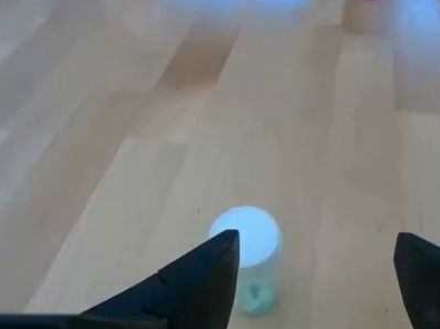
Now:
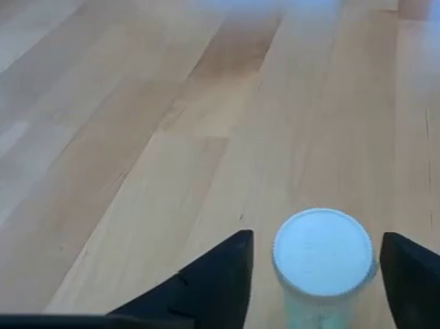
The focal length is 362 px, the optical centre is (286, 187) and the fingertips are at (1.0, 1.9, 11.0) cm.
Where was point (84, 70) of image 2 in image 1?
[58, 80]
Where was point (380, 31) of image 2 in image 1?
[324, 46]
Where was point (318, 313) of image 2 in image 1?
[252, 284]
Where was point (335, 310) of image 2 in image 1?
[265, 281]
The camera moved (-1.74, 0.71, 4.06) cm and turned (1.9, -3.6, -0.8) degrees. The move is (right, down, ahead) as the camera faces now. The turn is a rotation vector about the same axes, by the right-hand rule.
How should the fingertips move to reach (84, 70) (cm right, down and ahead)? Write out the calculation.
Same point in image 1: (58, 80)
Lens distortion: small
With the camera's turn undone = (58, 80) rotated by (-1.9, 3.6, 0.8) degrees = (92, 94)
Disparity in y = 94 - 70 = 24 px
Pixels from centre = 94 - 187 = -93 px
Depth = (focal length * move down - pixels from centre * move ahead) / disparity = (362 * 0.71 - (-93) * 4.06) / 24 = (257.02 - (-377.58)) / 24 = 634.6 / 24 = 26.4 cm
Right of the camera ~ -14.9 cm
Down from the camera ~ -8.7 cm
Offset = (right, down, depth) - fingertips = (-14.9, -8.7, 26.4) - (1.0, 1.9, 11.0) = (-15.9, -10.6, 15.4) cm
Between the fingers? no
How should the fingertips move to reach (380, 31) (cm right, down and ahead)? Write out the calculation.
Same point in image 1: (324, 46)
Lens distortion: small
With the camera's turn undone = (324, 46) rotated by (-1.9, 3.6, 0.8) degrees = (348, 59)
Disparity in x = 348 - 380 = -32 px
Pixels from centre = 348 - 286 = 62 px
Depth = (focal length * move right - pixels from centre * move ahead) / disparity = (362 * (-1.74) - 62 * 4.06) / (-32) = (-629.88 - 251.72) / (-32) = -881.6 / (-32) = 27.6 cm
Right of the camera = (x - centre x) * depth / focal length = (380 - 286) * 27.6 / 362 = 7.2 cm
Down from the camera = (y - centre y) * depth / focal length = (31 - 187) * 27.6 / 362 = -11.9 cm
Offset = (right, down, depth) - fingertips = (7.2, -11.9, 27.6) - (1.0, 1.9, 11.0) = (6.2, -13.8, 16.6) cm
Between the fingers? no
